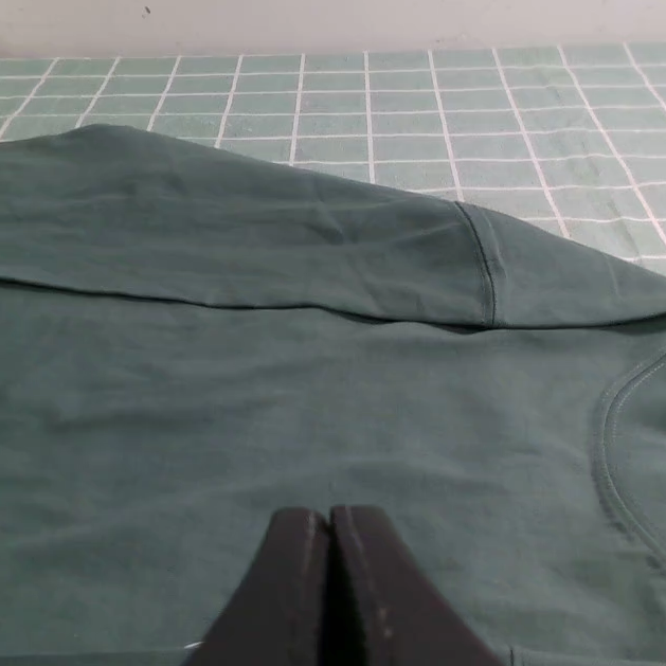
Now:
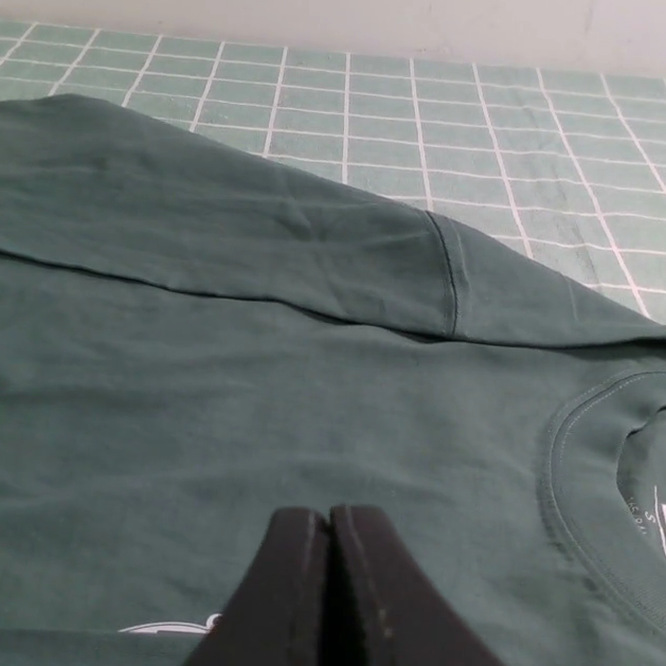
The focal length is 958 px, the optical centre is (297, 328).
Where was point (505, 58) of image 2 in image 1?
[525, 39]
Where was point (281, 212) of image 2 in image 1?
[311, 218]
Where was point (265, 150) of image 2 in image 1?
[291, 158]
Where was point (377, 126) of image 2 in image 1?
[401, 122]
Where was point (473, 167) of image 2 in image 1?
[501, 152]
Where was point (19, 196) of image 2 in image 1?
[54, 229]
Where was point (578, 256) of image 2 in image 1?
[616, 231]
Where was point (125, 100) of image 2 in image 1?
[150, 124]
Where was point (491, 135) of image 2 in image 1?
[517, 117]
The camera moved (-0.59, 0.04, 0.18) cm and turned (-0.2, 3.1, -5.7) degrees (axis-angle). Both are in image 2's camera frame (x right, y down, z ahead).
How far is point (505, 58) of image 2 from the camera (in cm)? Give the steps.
In image 1: (525, 39)
Lens distortion: small
Without the rotation = (525, 39) rotated by (0.2, -3.1, 5.7) degrees = (498, 60)
Shift in x = 498 - 505 = -7 px, too small to triangulate
Depth ≈ 76.6 cm
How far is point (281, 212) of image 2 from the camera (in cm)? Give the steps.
In image 1: (311, 218)
Lens distortion: small
Without the rotation = (311, 218) rotated by (0.2, -3.1, 5.7) degrees = (270, 214)
Shift in x = 270 - 281 = -11 px
Pixels from centre = 270 - 297 = -27 px
Depth = (focal length · move right - pixels from centre · move ahead) / shift = (958 · (-0.59) - (-27) · 0.18) / (-11) = (-565.22 - (-4.86)) / (-11) = -560.36 / (-11) = 50.9 cm
